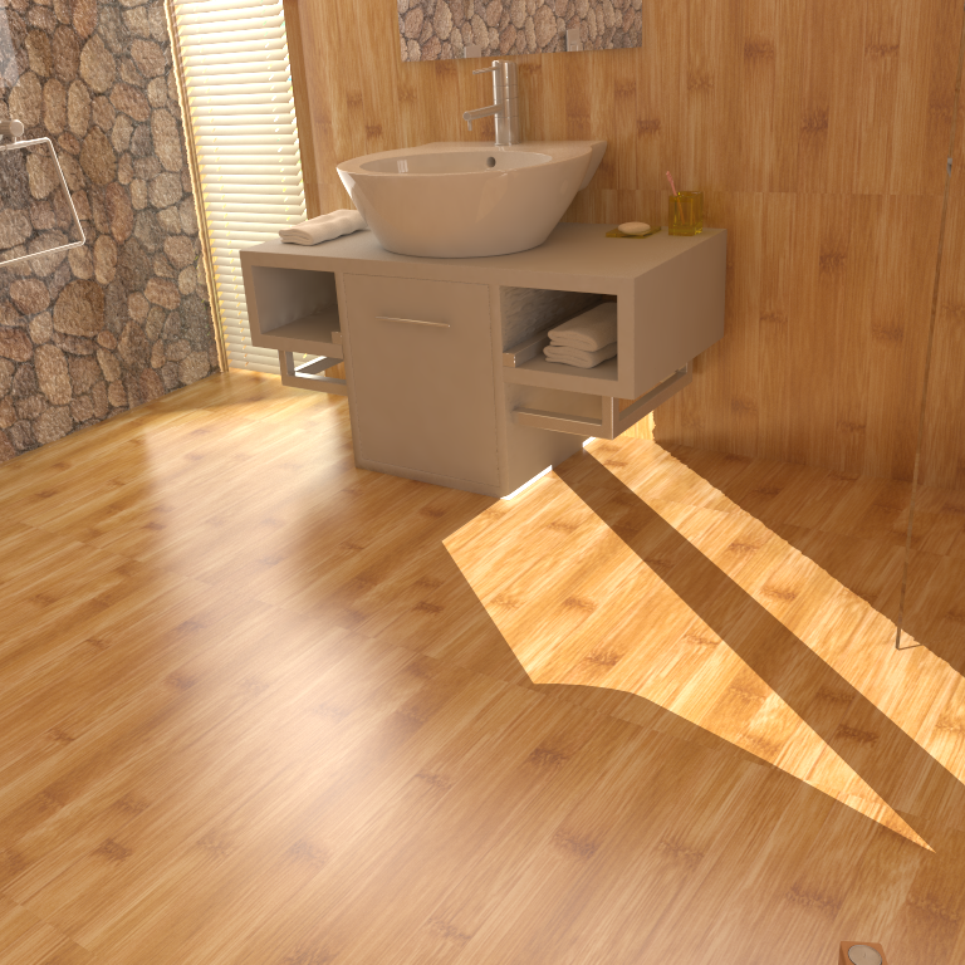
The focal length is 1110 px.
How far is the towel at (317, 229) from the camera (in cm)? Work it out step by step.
Endpoints: (283, 241), (362, 216)
True span: about 22.6 cm
Span in pixels = sqrt((362 - 283)^2 + (241 - 216)^2) = 83 px
Depth = focal length * true span / span in pixels = 1110 * 22.6 / 83 = 302.2 cm
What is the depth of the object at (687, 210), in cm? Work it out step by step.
Endpoints: (685, 191), (685, 235)
True span: about 10.4 cm
Span in pixels = 235 - 191 = 44 px
Depth = focal length * true span / span in pixels = 1110 * 10.4 / 44 = 262.4 cm
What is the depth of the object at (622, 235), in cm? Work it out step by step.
Endpoints: (605, 233), (660, 231)
True span: about 13.3 cm
Span in pixels = sqrt((660 - 605)^2 + (233 - 231)^2) = 55 px
Depth = focal length * true span / span in pixels = 1110 * 13.3 / 55 = 268.4 cm
